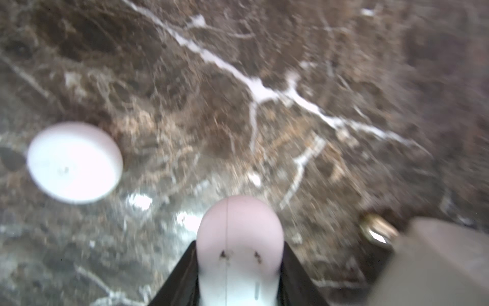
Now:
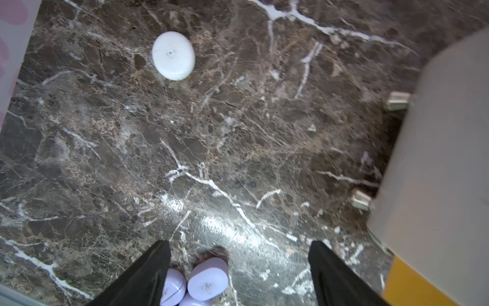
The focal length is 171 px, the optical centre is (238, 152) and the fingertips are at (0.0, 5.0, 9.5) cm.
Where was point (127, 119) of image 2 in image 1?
[7, 245]
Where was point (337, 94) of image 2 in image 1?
[332, 200]
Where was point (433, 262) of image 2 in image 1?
out of view
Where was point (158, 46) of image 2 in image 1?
[40, 156]
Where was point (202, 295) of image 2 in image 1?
out of view
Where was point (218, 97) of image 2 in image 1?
[168, 208]
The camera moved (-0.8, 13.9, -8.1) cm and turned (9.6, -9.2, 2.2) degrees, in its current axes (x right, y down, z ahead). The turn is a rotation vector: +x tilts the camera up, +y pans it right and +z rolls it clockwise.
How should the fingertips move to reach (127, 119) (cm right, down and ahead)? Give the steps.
In image 1: (7, 245)
Lens distortion: small
Without the rotation = (7, 245) rotated by (-9.6, 9.2, -2.2) degrees = (57, 272)
Disparity in y = 272 - 119 = 153 px
Pixels from centre = 272 - 152 = 120 px
Depth = (focal length * move down - pixels from centre * move ahead) / disparity = (171 * 13.9 - 120 * (-8.1)) / 153 = (2376.9 - (-972)) / 153 = 3348.9 / 153 = 21.9 cm
Right of the camera ~ -14.2 cm
Down from the camera ~ -4.0 cm
From the fingertips = (right, down, depth) - fingertips = (-14.2, -4.0, 21.9) - (0.0, 5.0, 9.5) = (-14.2, -9.0, 12.4) cm
Between the fingers? no
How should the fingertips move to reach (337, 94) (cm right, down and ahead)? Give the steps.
In image 1: (332, 200)
Lens distortion: small
Without the rotation = (332, 200) rotated by (-9.6, 9.2, -2.2) degrees = (383, 236)
Disparity in y = 236 - 94 = 142 px
Pixels from centre = 236 - 152 = 84 px
Depth = (focal length * move down - pixels from centre * move ahead) / disparity = (171 * 13.9 - 84 * (-8.1)) / 142 = (2376.9 - (-680.4)) / 142 = 3057.3 / 142 = 21.5 cm
Right of the camera ~ 12.4 cm
Down from the camera ~ -6.8 cm
From the fingertips = (right, down, depth) - fingertips = (12.4, -6.8, 21.5) - (0.0, 5.0, 9.5) = (12.4, -11.8, 12.0) cm
Between the fingers? no
